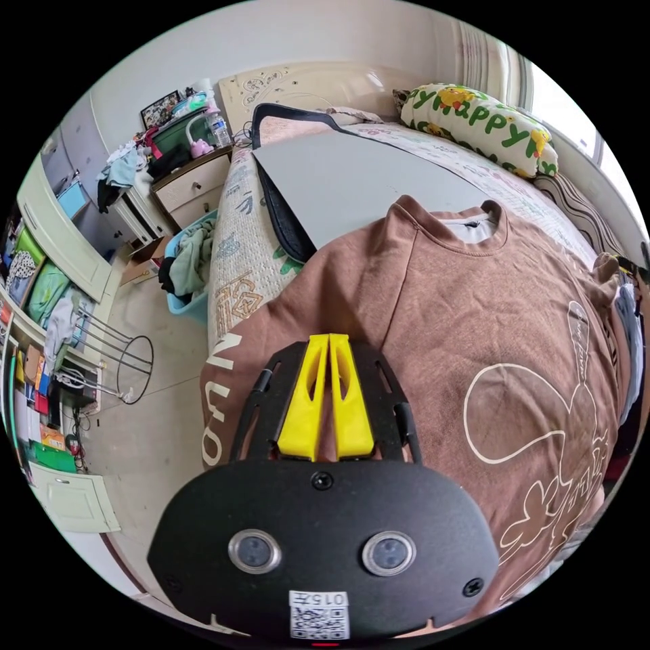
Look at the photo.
How far is the flat grey board at pixel (351,176) from where the picture was taken, in centimetres? Round it.
32
I need to know which is nearer the camera, the brown long sleeve at pixel (487,317) or the spot at pixel (334,202).
brown long sleeve at pixel (487,317)
